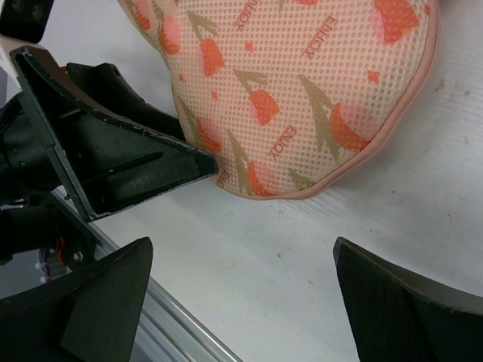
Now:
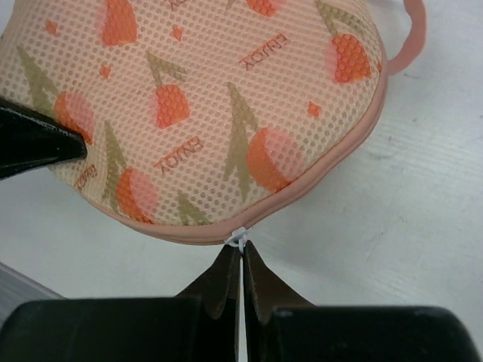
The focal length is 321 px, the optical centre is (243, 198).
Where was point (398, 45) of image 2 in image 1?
out of view
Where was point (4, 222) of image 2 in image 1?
[129, 221]
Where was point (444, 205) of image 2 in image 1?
out of view
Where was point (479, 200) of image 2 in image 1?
out of view
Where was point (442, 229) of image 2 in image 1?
out of view
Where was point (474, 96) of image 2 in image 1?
out of view
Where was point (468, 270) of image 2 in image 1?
out of view
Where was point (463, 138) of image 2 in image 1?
out of view
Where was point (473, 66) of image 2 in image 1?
out of view
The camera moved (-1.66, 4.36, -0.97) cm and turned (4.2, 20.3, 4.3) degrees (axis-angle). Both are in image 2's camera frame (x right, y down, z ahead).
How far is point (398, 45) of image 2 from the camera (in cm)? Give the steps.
Match in image 1: out of view, so can't triangulate
Estimated depth: about 21.7 cm
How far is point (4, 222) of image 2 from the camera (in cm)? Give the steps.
Match in image 1: (129, 221)
Lens distortion: small
With the camera's turn undone = (129, 221) rotated by (-4.2, -20.3, -4.3) degrees = (-23, 269)
Parallax in y = 269 - 222 = 47 px
Pixels from centre = 269 - 198 = 71 px
Depth = (focal length * move down - pixels from centre * move ahead) / parallax = (321 * 4.36 - 71 * (-0.97)) / 47 = (1399.56 - (-68.87)) / 47 = 1468.43 / 47 = 31.2 cm
